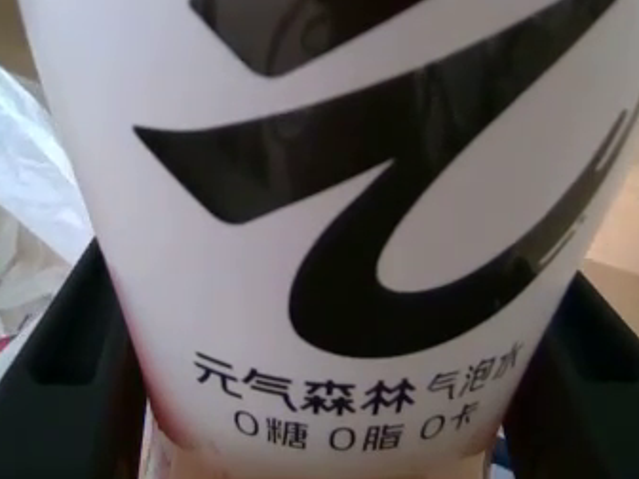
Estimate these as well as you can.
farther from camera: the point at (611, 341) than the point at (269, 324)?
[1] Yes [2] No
[1]

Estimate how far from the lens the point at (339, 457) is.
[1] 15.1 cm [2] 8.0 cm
[2]

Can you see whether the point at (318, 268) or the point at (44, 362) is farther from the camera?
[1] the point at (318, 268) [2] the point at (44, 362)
[2]

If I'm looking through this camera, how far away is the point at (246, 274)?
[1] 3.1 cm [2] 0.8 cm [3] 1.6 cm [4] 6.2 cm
[4]

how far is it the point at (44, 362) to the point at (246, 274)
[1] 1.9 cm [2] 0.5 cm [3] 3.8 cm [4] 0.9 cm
[3]

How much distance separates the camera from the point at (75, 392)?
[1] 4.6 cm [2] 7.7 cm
[2]

